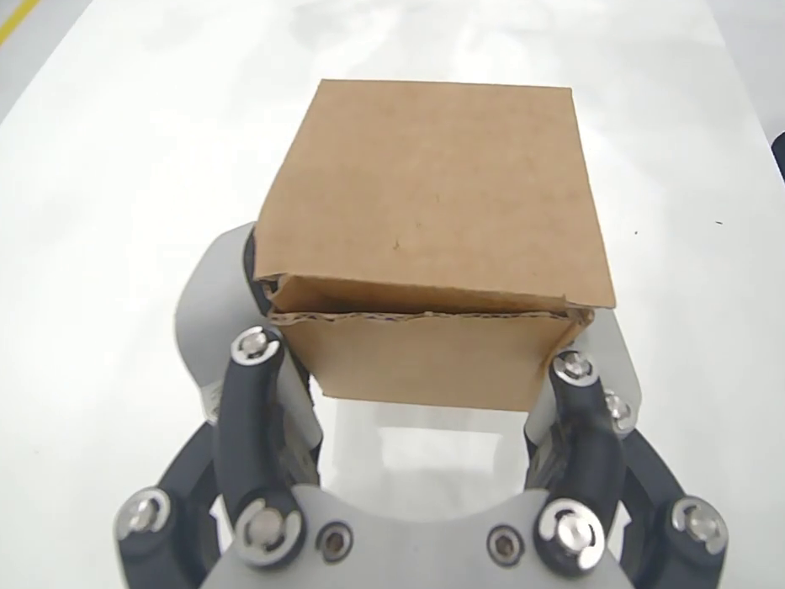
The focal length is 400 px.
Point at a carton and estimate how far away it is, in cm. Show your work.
Position in the image: (432, 199)
Opposite edges: (255, 236), (605, 252)
Apparent size = sqrt((605 - 255)^2 + (252 - 236)^2) = 350 px
Real size: about 7.8 cm
Depth = focal length * real size / apparent size = 400 * 7.8 / 350 = 8.9 cm
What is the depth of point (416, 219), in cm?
9.3
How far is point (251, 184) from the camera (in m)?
0.273
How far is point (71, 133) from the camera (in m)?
0.303
